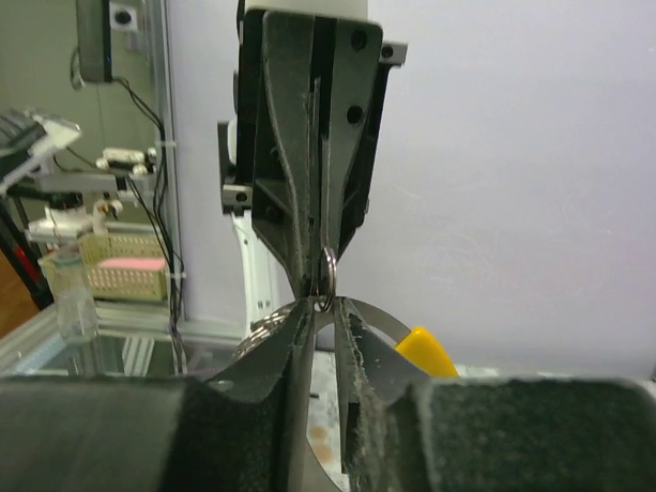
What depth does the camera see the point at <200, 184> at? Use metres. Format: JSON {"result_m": 0.792}
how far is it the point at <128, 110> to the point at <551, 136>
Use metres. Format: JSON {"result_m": 2.172}
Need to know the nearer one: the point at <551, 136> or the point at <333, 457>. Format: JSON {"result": "point at <333, 457>"}
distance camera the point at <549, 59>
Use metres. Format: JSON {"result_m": 0.687}
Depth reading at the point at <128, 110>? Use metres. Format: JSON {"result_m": 2.243}
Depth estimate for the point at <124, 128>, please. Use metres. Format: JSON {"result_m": 2.271}
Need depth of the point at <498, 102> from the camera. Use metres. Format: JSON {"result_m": 0.715}
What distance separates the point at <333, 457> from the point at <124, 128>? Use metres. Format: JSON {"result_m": 2.230}
